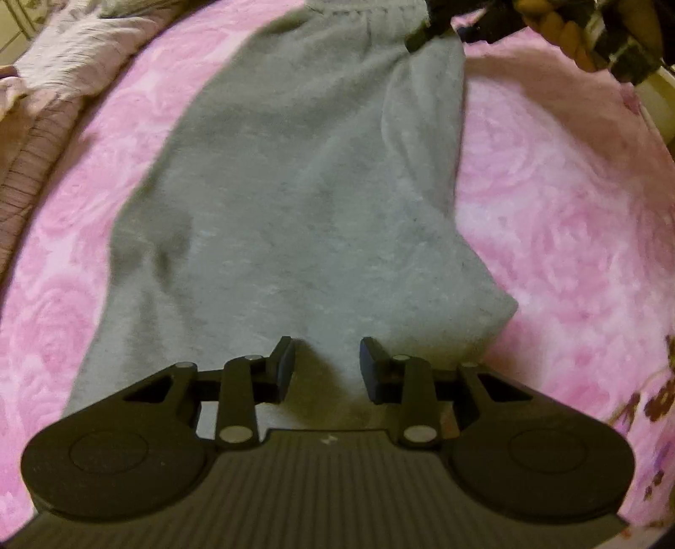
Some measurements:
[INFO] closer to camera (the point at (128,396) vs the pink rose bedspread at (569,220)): The point at (128,396).
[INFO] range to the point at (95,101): 12.4 inches.
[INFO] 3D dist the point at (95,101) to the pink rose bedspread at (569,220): 22.6 inches.
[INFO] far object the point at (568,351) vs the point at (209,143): The point at (209,143).
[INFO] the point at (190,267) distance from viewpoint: 7.1 inches.
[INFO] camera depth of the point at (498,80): 8.7 inches.
